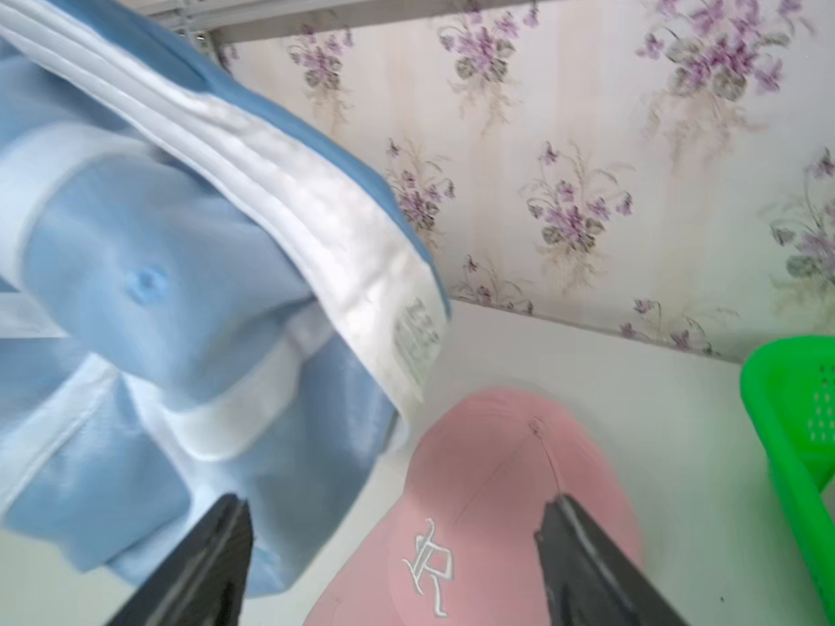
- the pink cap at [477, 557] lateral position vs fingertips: right: 5 cm
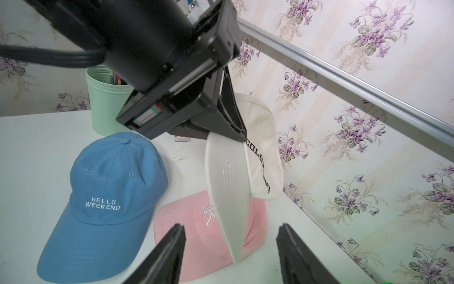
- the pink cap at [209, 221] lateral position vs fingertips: left: 4 cm
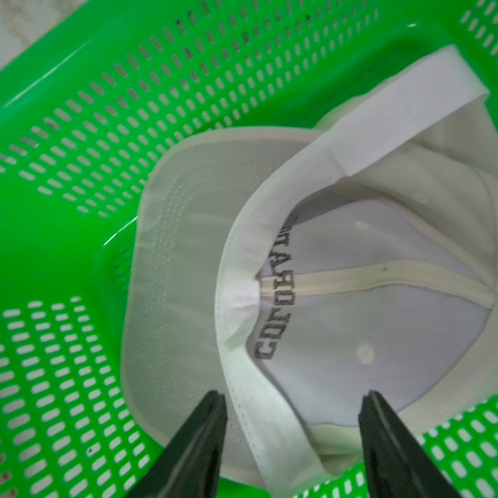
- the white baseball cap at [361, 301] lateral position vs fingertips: right: 4 cm
